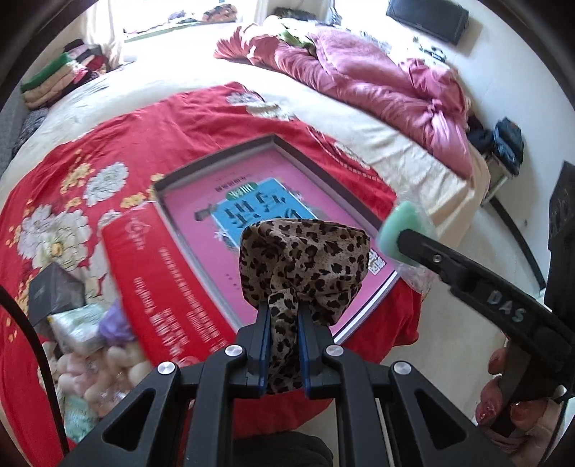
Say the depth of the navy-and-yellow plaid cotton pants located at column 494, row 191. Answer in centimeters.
No navy-and-yellow plaid cotton pants visible.
Find the red lid and give the pixel.
column 168, row 284
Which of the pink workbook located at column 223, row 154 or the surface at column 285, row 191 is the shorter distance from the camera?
Not visible.
